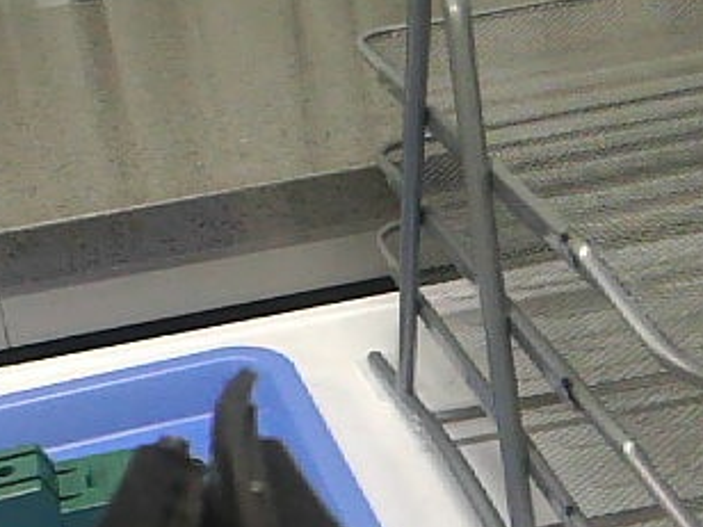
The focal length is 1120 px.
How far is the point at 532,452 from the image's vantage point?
47.0 centimetres

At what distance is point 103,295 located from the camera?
0.716 metres

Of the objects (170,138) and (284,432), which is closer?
(284,432)

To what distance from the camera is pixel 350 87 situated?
876 millimetres

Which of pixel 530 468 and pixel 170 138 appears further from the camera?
pixel 170 138

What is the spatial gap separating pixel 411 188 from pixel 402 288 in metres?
0.074

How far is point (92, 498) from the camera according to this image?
0.526 metres

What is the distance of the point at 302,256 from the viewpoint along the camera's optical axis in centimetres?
74.3

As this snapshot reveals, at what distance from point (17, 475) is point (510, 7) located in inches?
14.88

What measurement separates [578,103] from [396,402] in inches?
7.56

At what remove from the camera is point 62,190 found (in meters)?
0.727

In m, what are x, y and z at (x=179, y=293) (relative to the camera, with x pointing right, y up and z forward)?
(-0.113, -0.020, 0.731)

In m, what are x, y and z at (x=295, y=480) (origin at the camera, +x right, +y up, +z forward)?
(-0.005, -0.020, 0.105)

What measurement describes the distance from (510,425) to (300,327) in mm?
282

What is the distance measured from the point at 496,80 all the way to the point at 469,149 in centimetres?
21.2

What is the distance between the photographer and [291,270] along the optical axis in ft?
2.450

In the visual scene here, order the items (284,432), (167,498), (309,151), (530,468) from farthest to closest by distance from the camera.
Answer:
(309,151), (284,432), (530,468), (167,498)

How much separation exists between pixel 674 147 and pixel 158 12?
72.7 centimetres

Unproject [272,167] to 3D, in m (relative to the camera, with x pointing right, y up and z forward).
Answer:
(-0.052, 0.063, 0.734)

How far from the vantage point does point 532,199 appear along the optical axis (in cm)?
41.4

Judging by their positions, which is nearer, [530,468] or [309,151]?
[530,468]

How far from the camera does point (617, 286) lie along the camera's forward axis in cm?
37.3

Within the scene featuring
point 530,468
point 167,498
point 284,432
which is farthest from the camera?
point 284,432
